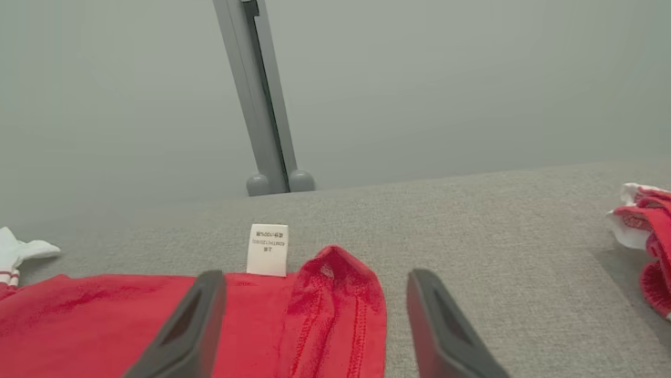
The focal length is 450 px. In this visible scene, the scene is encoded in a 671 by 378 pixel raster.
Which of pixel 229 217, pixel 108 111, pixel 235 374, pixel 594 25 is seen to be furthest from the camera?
pixel 108 111

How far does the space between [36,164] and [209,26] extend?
40.0cm

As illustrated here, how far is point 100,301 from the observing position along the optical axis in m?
0.264

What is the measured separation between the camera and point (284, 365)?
20.9 centimetres

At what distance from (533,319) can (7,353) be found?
29.0 centimetres

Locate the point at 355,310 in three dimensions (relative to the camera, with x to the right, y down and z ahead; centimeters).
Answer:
(1.0, 6.5, 23.8)

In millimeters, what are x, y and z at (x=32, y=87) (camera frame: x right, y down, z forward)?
(-475, -159, 687)

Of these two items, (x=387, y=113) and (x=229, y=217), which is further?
(x=387, y=113)

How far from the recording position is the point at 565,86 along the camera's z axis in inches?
25.41

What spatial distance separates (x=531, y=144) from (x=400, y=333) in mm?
544

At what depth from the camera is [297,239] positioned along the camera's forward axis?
12.63 inches

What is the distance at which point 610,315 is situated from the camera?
22.3 cm

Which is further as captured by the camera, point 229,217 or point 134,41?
point 134,41

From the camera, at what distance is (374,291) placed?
242mm

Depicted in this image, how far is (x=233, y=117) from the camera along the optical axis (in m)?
0.700

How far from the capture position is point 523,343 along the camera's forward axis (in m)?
0.213

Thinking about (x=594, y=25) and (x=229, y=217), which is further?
(x=594, y=25)

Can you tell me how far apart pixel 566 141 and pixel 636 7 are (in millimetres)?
182

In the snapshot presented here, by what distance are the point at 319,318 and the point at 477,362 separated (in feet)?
0.522

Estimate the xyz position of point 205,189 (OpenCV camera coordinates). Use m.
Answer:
(-0.224, 0.001, 0.756)

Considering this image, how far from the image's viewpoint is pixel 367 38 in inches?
24.81

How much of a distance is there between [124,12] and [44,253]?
1.375ft

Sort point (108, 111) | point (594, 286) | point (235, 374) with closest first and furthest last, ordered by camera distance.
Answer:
point (235, 374) → point (594, 286) → point (108, 111)
